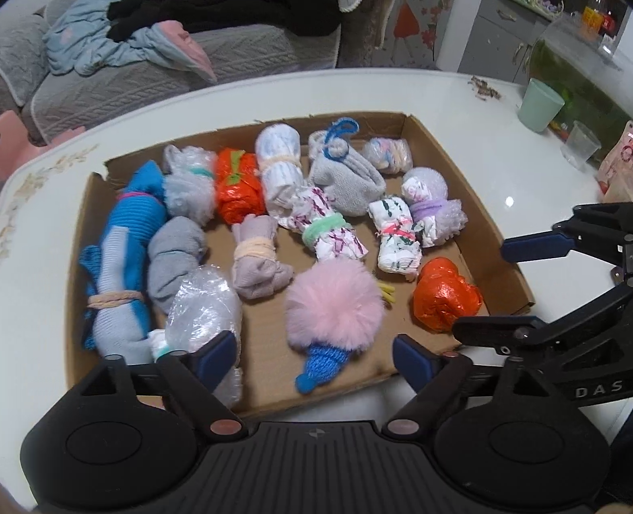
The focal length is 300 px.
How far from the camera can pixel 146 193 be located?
8.13 inches

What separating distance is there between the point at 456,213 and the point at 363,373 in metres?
0.14

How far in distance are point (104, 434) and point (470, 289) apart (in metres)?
0.21

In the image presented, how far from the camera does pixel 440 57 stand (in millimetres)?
1221

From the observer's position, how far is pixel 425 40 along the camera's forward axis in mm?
1124

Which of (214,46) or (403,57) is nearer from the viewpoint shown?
(214,46)

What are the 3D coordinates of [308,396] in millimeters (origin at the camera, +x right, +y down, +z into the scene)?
(-5, 85, 172)

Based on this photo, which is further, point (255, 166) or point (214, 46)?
point (214, 46)

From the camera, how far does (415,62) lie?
1.23 metres

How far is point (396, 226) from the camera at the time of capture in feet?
0.73

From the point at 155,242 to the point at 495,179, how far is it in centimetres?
35.8

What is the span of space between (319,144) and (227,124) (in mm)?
137

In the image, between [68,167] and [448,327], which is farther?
[68,167]

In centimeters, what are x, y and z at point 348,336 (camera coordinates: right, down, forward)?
(1.7, 4.3, 15.8)

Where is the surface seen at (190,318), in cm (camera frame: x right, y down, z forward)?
(-7.1, 3.4, 15.9)

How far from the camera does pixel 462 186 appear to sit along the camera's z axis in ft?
0.73

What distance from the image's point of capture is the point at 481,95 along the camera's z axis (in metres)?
0.43

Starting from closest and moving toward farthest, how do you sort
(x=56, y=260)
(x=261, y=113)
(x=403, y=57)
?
(x=56, y=260)
(x=261, y=113)
(x=403, y=57)

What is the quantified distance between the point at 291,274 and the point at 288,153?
0.10 meters

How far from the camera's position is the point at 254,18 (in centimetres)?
72.1

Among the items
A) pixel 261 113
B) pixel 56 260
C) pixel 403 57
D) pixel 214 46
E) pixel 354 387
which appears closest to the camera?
pixel 354 387

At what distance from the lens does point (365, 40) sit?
0.93 metres

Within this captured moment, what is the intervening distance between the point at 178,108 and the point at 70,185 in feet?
0.57
